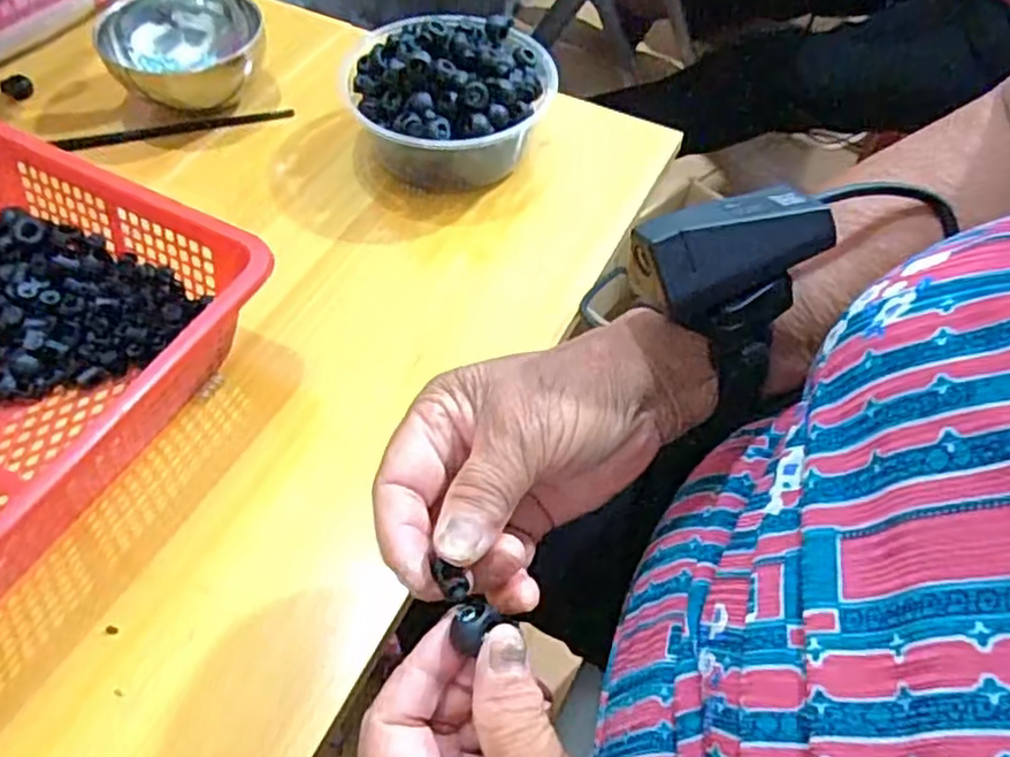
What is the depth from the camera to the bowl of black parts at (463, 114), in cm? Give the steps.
Edge pixels: (346, 92), (558, 92)
True size across the view: about 14.3 cm
Apparent size = 558 - 346 = 212 px
Focal length: about 740 px
Depth = focal length * true size / apparent size = 740 * 14.3 / 212 = 49.9 cm
